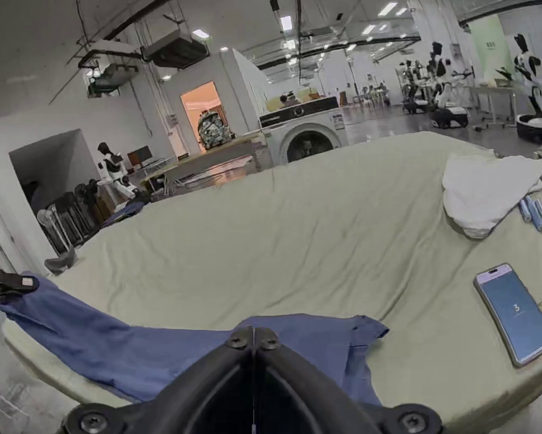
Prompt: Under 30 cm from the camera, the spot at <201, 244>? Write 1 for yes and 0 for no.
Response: 0

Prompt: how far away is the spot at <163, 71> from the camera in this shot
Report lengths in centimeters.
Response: The spot at <163, 71> sits about 564.2 cm away.

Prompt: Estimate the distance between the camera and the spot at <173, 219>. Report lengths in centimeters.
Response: The spot at <173, 219> sits about 90.2 cm away.

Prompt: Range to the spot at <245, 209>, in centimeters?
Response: About 75.0 cm.

